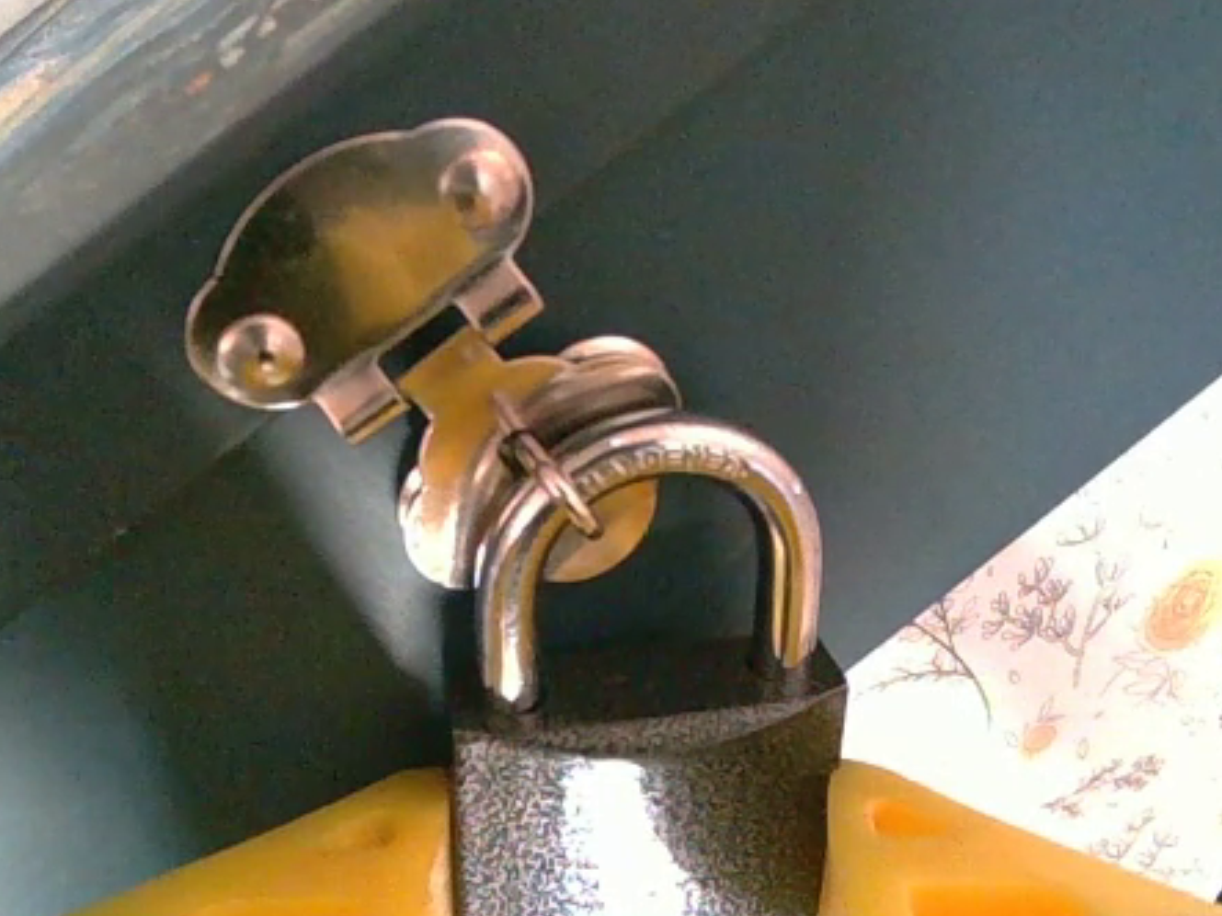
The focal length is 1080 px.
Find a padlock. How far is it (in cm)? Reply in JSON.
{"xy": [638, 798], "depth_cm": 8.1}
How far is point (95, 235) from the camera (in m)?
0.06
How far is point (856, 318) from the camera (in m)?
0.10
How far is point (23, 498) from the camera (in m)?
0.07
